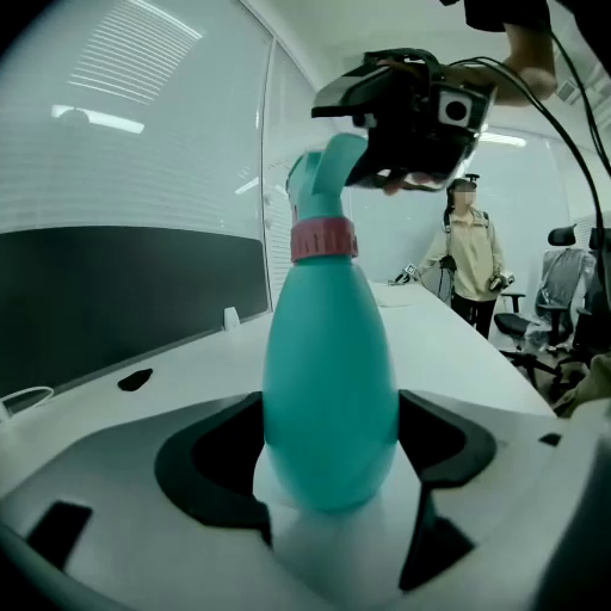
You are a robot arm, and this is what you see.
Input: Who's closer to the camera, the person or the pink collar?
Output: the pink collar
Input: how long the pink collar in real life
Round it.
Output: 3 cm
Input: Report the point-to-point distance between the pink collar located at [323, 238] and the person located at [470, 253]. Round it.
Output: 145 cm
